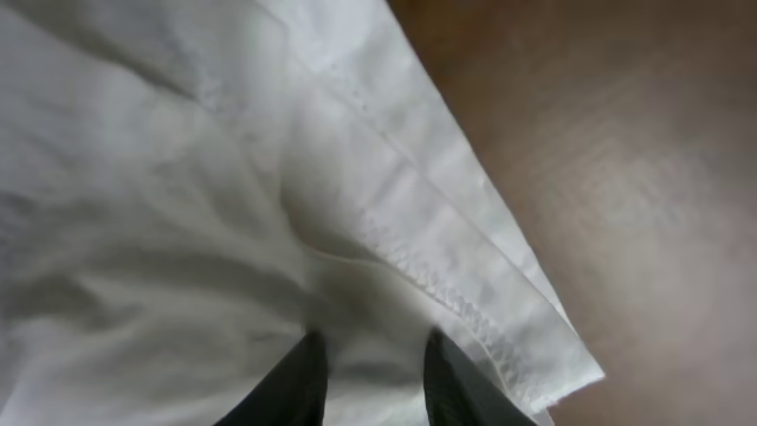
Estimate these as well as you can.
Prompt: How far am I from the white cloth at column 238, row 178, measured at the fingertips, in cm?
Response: 5.3cm.

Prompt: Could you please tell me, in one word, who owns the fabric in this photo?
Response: Unknown

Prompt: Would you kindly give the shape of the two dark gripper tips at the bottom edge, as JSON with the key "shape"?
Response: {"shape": "pointed"}

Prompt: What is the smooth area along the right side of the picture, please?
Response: A brown, slightly shiny surface

